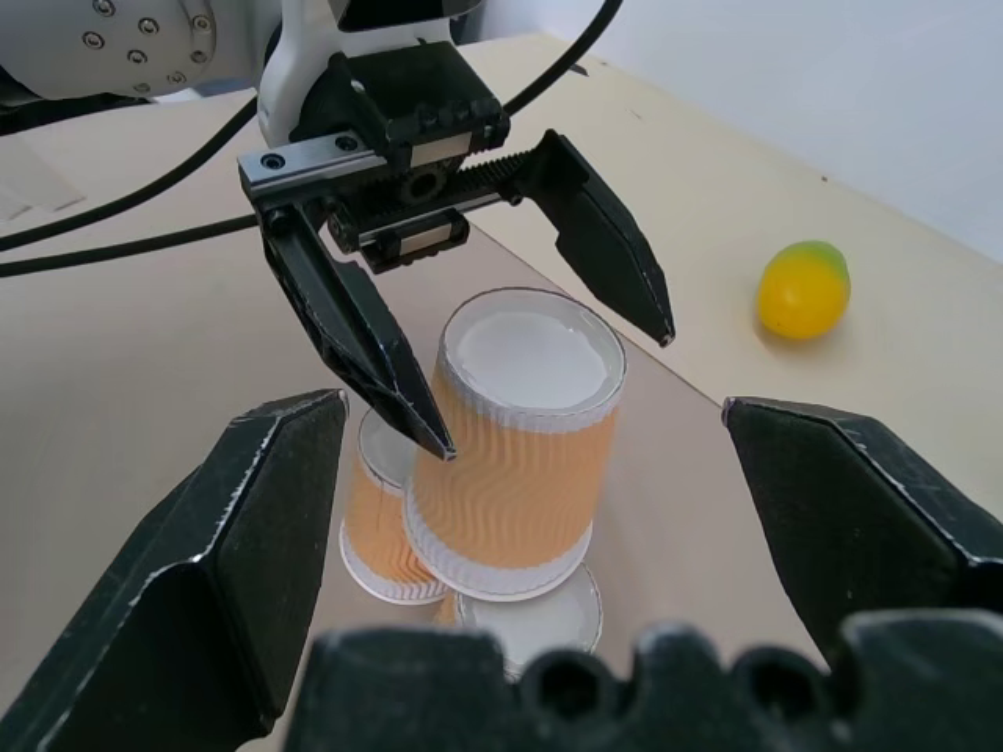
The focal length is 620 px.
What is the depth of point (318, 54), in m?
0.157
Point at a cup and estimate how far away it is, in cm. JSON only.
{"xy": [530, 367], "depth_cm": 17.2}
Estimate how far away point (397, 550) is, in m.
0.260
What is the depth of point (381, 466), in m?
0.247
